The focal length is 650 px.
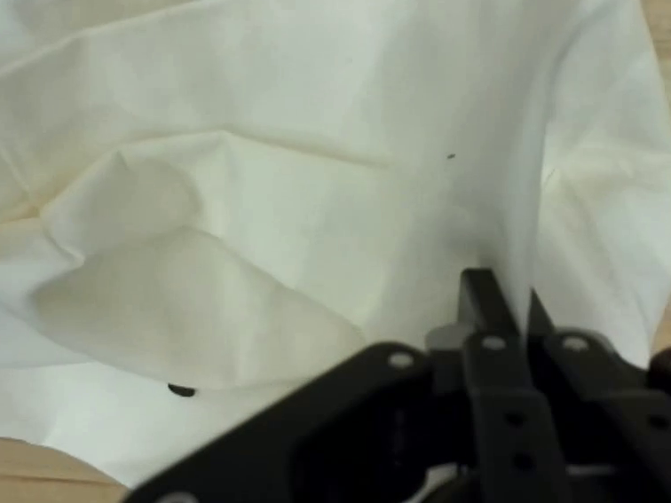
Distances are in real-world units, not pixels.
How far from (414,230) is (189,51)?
92mm

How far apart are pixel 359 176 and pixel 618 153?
0.081m

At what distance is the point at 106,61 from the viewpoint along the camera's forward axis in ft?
0.712

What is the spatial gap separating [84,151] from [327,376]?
0.154m

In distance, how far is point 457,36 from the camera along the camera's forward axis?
0.189 meters

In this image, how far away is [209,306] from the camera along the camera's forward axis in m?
0.237

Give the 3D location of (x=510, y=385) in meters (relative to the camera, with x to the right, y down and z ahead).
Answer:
(0.029, 0.022, 0.105)

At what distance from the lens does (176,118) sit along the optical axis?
0.726ft

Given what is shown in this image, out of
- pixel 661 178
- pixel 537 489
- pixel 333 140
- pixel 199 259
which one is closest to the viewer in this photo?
pixel 537 489

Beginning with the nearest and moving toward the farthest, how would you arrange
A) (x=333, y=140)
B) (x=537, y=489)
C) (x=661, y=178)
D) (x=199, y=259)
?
(x=537, y=489) → (x=661, y=178) → (x=333, y=140) → (x=199, y=259)

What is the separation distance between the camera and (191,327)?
0.786ft

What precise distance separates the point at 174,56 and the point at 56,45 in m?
0.039

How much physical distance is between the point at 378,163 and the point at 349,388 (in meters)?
0.114

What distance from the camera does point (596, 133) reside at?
0.612 ft

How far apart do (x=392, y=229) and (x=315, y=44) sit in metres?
0.063

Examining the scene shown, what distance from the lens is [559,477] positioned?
0.082 m

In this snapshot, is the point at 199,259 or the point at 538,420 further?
the point at 199,259

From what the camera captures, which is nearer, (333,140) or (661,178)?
(661,178)

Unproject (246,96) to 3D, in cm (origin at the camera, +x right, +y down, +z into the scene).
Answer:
(-2.9, -5.1, 21.4)

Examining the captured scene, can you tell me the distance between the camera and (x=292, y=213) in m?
0.223

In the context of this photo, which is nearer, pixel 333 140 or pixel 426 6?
pixel 426 6

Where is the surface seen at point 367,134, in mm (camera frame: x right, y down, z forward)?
(11, -38, 210)

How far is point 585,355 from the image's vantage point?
0.395 ft
